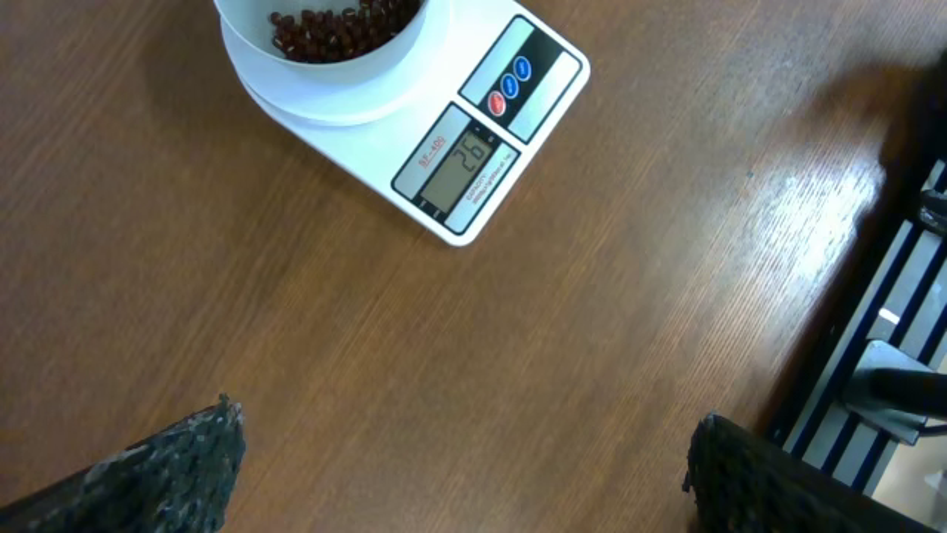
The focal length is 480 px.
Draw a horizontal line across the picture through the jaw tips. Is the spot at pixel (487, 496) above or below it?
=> In the picture, the spot at pixel (487, 496) is below the jaw tips.
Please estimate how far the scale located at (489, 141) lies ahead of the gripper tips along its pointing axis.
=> That'd be 24.1 centimeters.
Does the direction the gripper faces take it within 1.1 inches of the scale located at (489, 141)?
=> yes
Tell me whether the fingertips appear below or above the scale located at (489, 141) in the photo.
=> In the photo, the fingertips are below the scale located at (489, 141).
